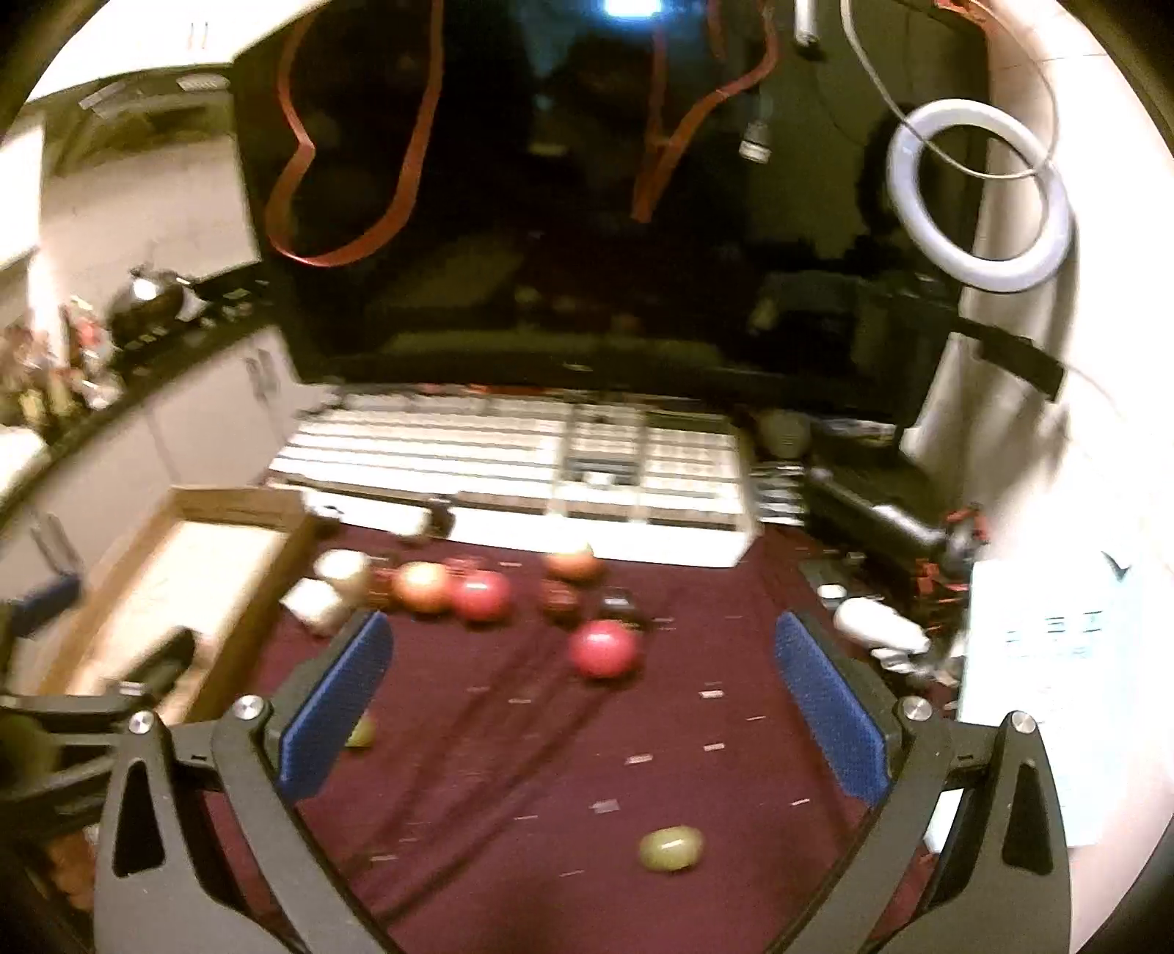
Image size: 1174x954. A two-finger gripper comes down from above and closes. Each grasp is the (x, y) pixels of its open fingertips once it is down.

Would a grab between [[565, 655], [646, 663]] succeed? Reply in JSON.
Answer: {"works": true}

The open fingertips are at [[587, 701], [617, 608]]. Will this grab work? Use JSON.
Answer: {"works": false, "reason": "blocked"}

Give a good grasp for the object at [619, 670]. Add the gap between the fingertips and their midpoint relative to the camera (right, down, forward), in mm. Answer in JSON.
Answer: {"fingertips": [[557, 655], [655, 660]], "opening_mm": 56, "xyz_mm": [14, 98, 244]}

